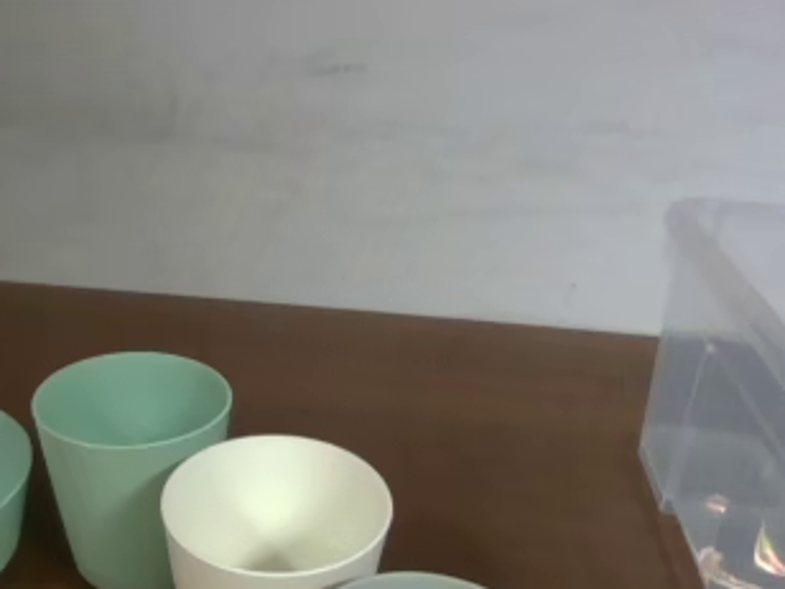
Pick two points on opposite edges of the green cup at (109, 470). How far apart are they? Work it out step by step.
Actual span ≈ 9.7 cm
Opposite edges: (76, 567), (151, 353)
Apparent span = √((151 − 76)² + (567 − 353)²) = 227 px
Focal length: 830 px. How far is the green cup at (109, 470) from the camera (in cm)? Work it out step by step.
Depth = focal length × actual span / apparent span = 830 × 9.7 / 227 = 35.5 cm
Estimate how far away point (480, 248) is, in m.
0.592
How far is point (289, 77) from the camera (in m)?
0.550
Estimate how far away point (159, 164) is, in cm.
58.8
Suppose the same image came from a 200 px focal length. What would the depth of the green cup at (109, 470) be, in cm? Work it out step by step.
Depth = focal length × actual span / apparent span = 200 × 9.7 / 227 = 8.5 cm
